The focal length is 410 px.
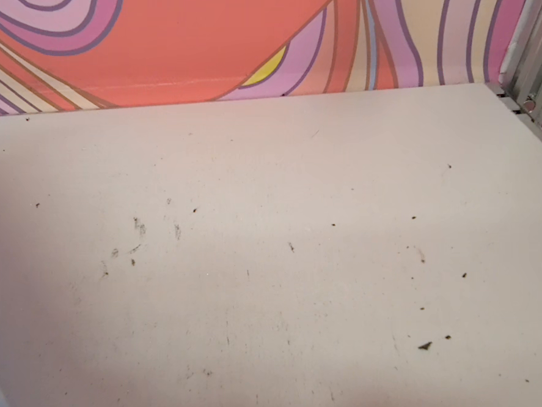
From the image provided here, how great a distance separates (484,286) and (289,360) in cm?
11.7

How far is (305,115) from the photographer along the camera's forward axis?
36.7 cm

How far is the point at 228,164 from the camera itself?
1.029ft

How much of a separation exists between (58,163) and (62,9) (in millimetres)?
143

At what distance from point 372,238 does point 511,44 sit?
11.38 inches

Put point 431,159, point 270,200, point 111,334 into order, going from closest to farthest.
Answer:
point 111,334 < point 270,200 < point 431,159

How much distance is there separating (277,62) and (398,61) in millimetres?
121

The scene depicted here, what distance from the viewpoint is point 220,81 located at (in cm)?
41.8

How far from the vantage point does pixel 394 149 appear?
1.072ft

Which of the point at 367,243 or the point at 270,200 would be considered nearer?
the point at 367,243

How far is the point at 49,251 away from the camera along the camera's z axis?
0.246 meters

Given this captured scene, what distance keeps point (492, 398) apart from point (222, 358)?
0.404ft

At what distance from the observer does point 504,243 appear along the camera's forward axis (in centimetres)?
25.4

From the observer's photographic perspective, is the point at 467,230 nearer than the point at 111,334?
No

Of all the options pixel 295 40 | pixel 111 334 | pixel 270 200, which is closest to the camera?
pixel 111 334

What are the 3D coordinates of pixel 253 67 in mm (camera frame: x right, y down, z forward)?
(-20, -123, 413)

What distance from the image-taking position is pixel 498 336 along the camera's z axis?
0.679 ft

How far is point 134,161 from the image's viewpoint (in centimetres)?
31.8

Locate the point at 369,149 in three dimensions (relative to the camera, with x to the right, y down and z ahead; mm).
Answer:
(75, -38, 329)

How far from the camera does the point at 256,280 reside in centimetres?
23.1

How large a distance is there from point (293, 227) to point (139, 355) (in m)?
0.119

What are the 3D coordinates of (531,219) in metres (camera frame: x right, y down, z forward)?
(0.162, 0.011, 0.270)

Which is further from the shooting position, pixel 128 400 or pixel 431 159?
pixel 431 159
